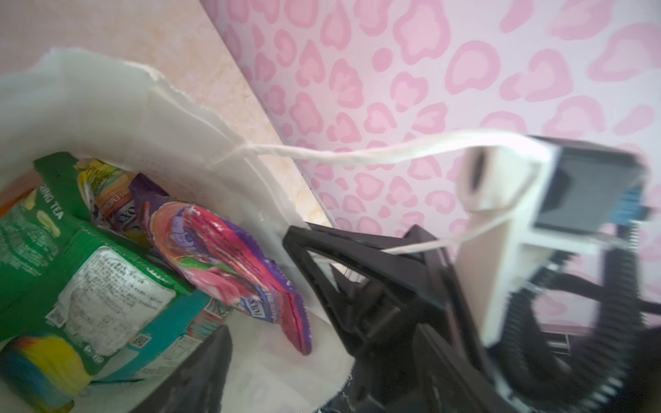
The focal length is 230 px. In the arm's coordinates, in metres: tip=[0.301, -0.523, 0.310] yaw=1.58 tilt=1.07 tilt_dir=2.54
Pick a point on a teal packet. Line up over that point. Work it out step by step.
Teal packet: pixel (193, 318)
Spot straight below the gripper: (176, 315)
Offset right in the image ≈ 0.016 m
Offset up in the image ≈ -0.003 m
Image right, in the arm's axes = (cos(yaw), sin(yaw)) = (cos(1.58), sin(1.58)) = (-0.009, 1.000)
Image up, in the arm's axes = (-sin(yaw), cos(yaw)) = (-1.000, -0.009)
Move = offset right × image right + offset up × image up = 0.016 × (-0.009, 1.000) + (-0.003) × (-1.000, -0.009) = (0.003, 0.016) m
Goal = tip + move = (0.301, -0.523) + (0.003, 0.016) = (0.304, -0.507) m
Distance to move = √(0.003² + 0.016²) = 0.016 m
Lined up to begin with (within 0.02 m)? 0.016 < 0.02, so yes
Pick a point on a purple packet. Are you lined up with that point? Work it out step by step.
Purple packet: pixel (229, 257)
Spot straight below the gripper: (176, 315)
Offset right in the image ≈ -0.014 m, after correcting for the viewing angle (in raw pixels, the point is right of the landing spot)
Offset up in the image ≈ 0.036 m
Image right, in the arm's axes = (cos(yaw), sin(yaw)) = (cos(1.58), sin(1.58)) = (-0.009, 1.000)
Image up, in the arm's axes = (-sin(yaw), cos(yaw)) = (-1.000, -0.009)
Move = offset right × image right + offset up × image up = -0.014 × (-0.009, 1.000) + 0.036 × (-1.000, -0.009) = (-0.036, -0.014) m
Goal = tip + move = (0.301, -0.523) + (-0.036, -0.014) = (0.265, -0.537) m
Distance to move = √((-0.036)² + (-0.014)²) = 0.039 m
Lined up (within 0.02 m)? 0.039 ≥ 0.02, so no
